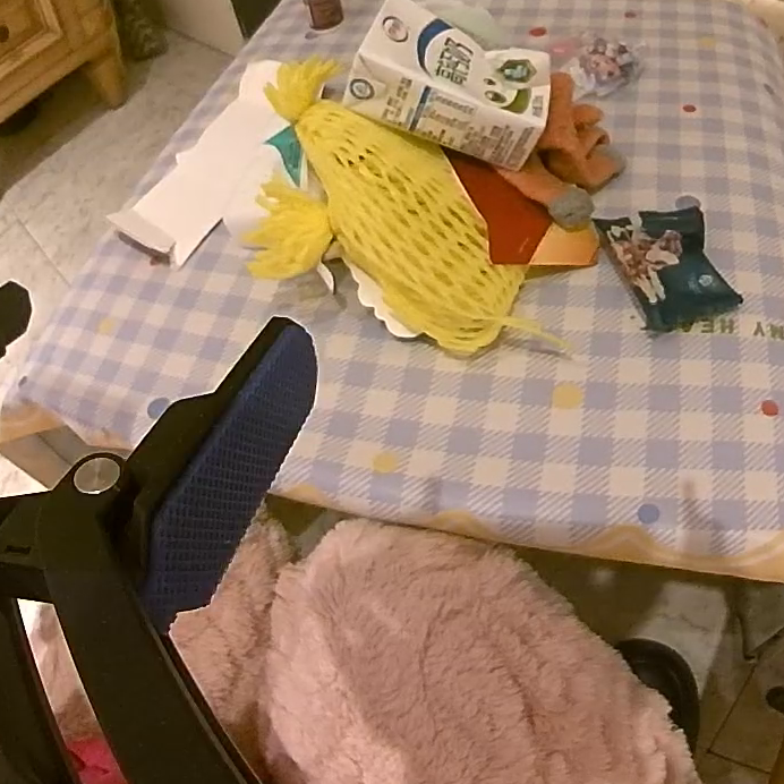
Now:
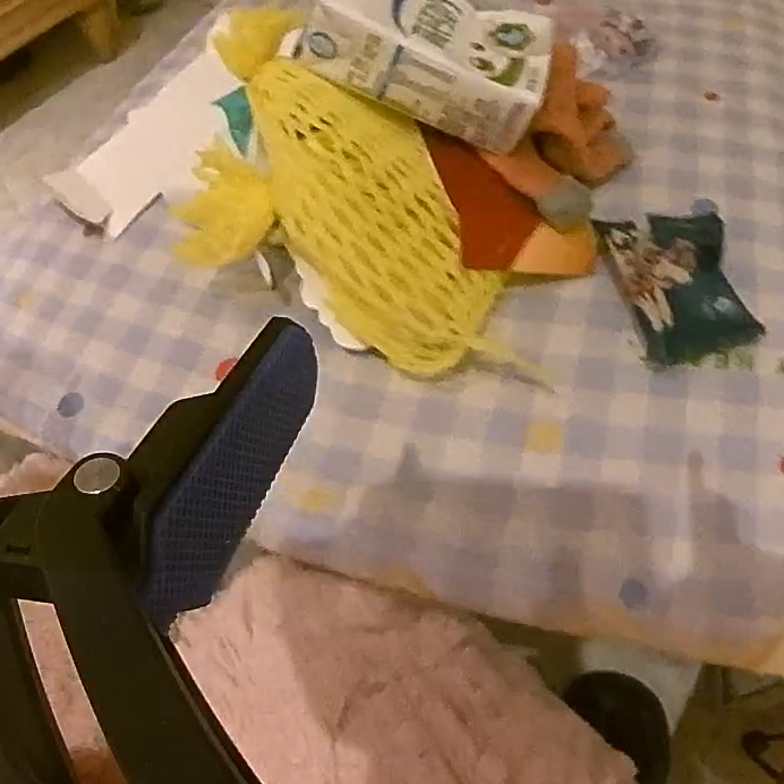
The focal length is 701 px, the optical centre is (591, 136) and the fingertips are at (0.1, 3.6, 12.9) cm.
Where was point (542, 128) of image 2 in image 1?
[546, 146]
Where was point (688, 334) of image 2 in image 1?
[678, 306]
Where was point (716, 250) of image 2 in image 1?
[699, 238]
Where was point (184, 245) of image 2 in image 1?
[252, 264]
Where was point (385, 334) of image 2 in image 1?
[432, 323]
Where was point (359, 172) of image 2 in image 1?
[402, 192]
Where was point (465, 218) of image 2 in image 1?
[490, 223]
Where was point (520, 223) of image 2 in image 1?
[535, 225]
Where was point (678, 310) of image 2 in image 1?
[669, 286]
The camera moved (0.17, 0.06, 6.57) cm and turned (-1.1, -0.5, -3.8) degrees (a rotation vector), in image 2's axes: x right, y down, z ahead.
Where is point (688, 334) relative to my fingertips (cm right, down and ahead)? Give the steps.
In image 1: (678, 306)
Lens distortion: small
Corrected for the turn = (678, 306) rotated by (1.1, 0.5, 3.8) degrees = (673, 298)
Shift in y = 298 - 334 = -36 px
Pixels from centre = 298 - 136 = 162 px
Depth = (focal length · move down - pixels from centre · move ahead) / shift = (701 · 0.06 - 162 · 6.57) / (-36) = (42.06 - 1064.34) / (-36) = -1022.28 / (-36) = 28.4 cm
Right of the camera ≈ 4.0 cm
Down from the camera ≈ 8.3 cm
Offset = (right, down, depth) - fingertips = (4.0, 8.3, 28.4) - (0.1, 3.6, 12.9) = (3.9, 4.7, 15.5) cm
Between the fingers? no
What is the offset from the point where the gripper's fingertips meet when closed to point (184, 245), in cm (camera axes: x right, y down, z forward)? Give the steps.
In image 1: (252, 264)
Lens distortion: too large to triangulate
Depth ≈ 25.4 cm
Right of the camera ≈ -17.0 cm
Down from the camera ≈ 4.5 cm
Offset = (right, down, depth) - fingertips = (-17.0, 4.5, 25.4) - (0.1, 3.6, 12.9) = (-17.1, 0.9, 12.5) cm
Between the fingers? no
